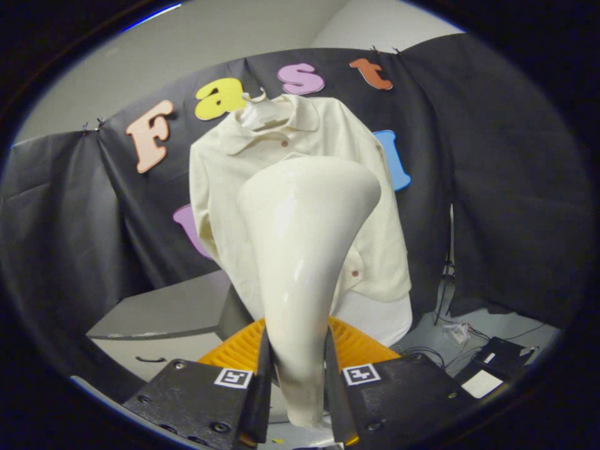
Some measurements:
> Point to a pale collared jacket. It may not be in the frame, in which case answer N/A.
column 220, row 187
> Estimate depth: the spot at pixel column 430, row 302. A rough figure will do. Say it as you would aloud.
one hundred three centimetres
